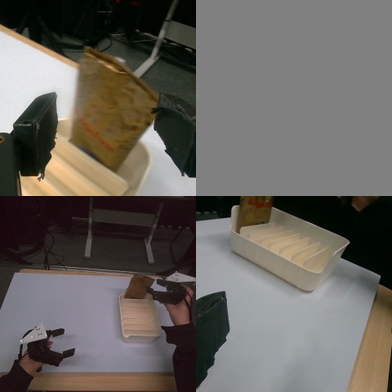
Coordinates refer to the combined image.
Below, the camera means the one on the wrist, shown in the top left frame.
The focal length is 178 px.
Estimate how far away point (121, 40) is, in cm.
196.4
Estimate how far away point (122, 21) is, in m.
1.984
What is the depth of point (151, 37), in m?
2.034
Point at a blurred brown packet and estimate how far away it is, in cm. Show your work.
Location: (111, 118)
Endpoints: (77, 87), (142, 133)
Apparent size = sqrt((142 - 77)**2 + (133 - 87)**2) = 80 px
Actual size ~ 7.8 cm
Depth = focal length * actual size / apparent size = 178 * 7.8 / 80 = 17.4 cm
